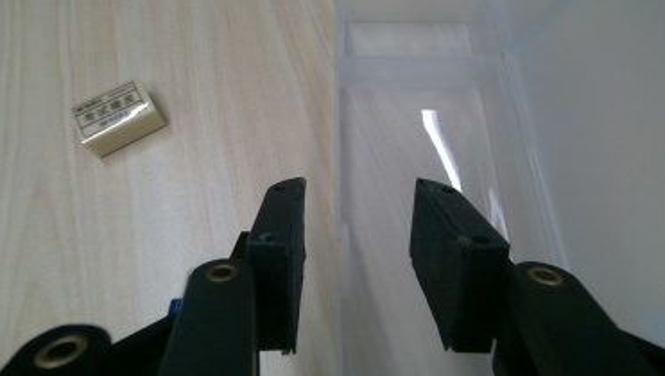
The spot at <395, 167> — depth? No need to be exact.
It's roughly 7 inches from the lens.
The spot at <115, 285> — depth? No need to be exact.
It's roughly 6 inches from the lens.
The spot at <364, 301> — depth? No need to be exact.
It's roughly 6 inches from the lens.
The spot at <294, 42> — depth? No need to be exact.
It's roughly 8 inches from the lens.
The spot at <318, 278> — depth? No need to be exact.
It's roughly 6 inches from the lens.
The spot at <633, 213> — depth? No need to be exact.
It's roughly 4 inches from the lens.
